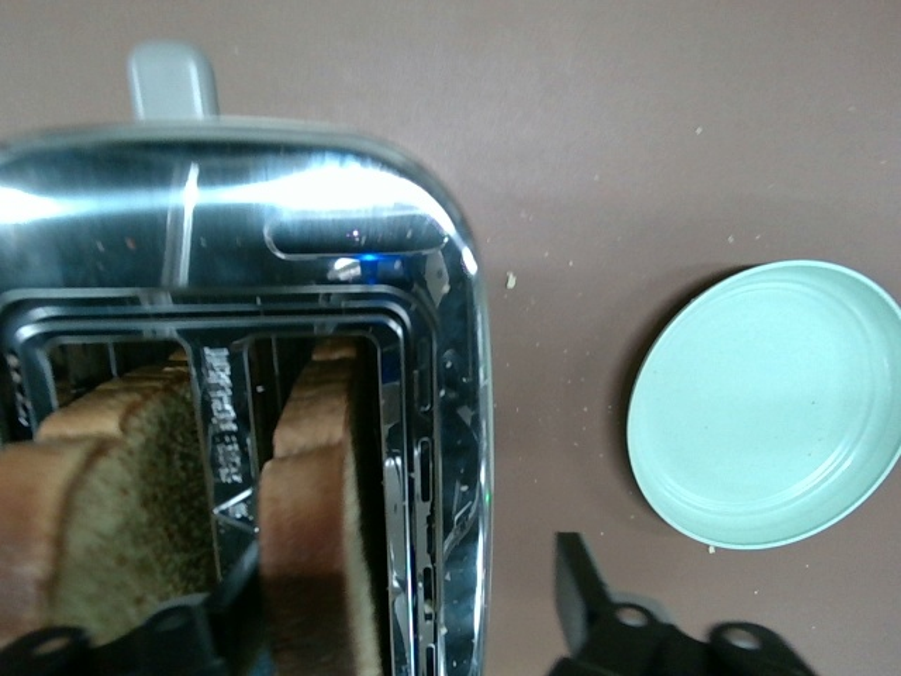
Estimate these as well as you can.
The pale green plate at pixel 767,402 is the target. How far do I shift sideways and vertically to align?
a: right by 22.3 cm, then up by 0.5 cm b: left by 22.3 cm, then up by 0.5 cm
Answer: a
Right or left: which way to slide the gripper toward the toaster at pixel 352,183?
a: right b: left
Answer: b
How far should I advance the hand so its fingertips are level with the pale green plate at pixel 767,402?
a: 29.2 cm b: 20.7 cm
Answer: b
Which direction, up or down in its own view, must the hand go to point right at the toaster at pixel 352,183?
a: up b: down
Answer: a
